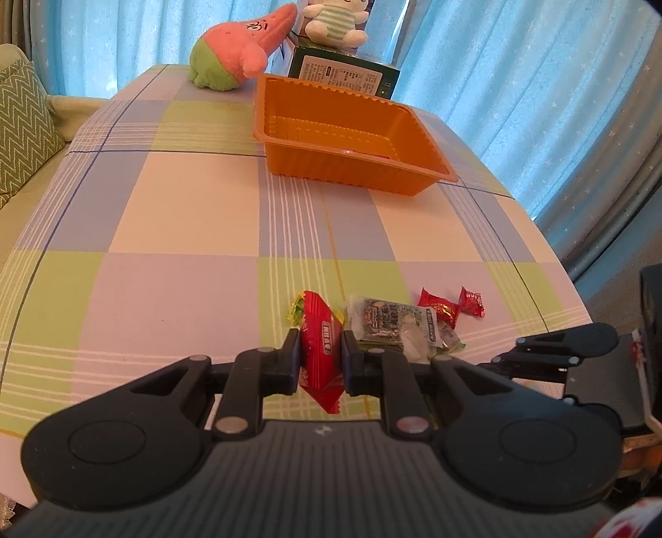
What's the distance from my viewpoint to the surface at column 282, row 287? (Unit: meters) Use a full sentence.
Seen from the camera, the surface at column 282, row 287 lies at a depth of 0.268 meters.
What's the depth to the surface at column 103, row 43? (Unit: meters) Use a full sentence.
From the lens, the surface at column 103, row 43 is about 0.664 meters away.
How far is the surface at column 116, row 164 away from the surface at column 103, row 43? (Unit: meters) Use a full sentence.
A straight line from the surface at column 116, row 164 to the surface at column 103, row 43 would be 0.904 meters long.
